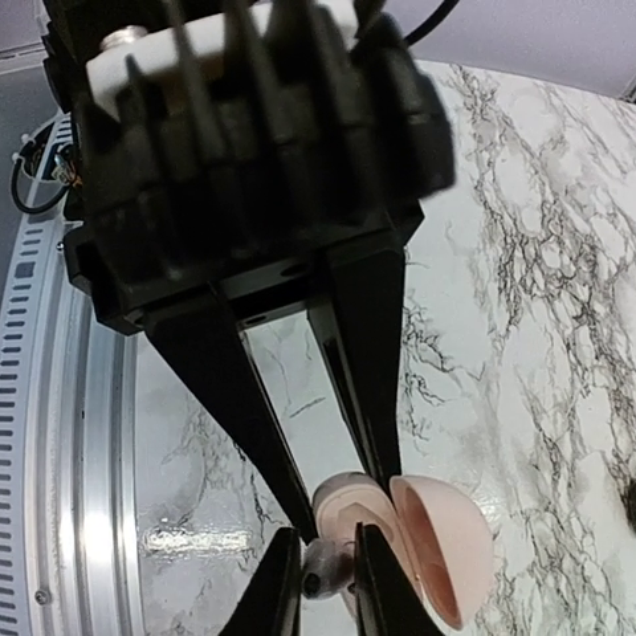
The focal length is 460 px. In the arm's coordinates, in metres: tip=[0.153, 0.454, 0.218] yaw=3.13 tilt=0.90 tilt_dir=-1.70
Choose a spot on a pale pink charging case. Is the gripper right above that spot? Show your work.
Pale pink charging case: pixel (435, 529)
Where the gripper would land: (328, 545)
Error right in the picture ≈ 0.024 m
Error up in the picture ≈ 0.002 m
Picture right, in the arm's axes = (cos(yaw), sin(yaw)) = (cos(3.13), sin(3.13)) = (-1.000, 0.012)
Picture up, in the arm's axes = (-sin(yaw), cos(yaw)) = (-0.012, -1.000)
Move = error right × picture right + error up × picture up = 0.024 × (-1.000, 0.012) + 0.002 × (-0.012, -1.000) = (-0.024, -0.002) m
Goal = tip + move = (0.153, 0.454) + (-0.024, -0.002) = (0.129, 0.452) m
Length of the move = √((-0.024)² + (-0.002)²) = 0.024 m
Lined up (within 0.02 m)? 0.024 ≥ 0.02, so no
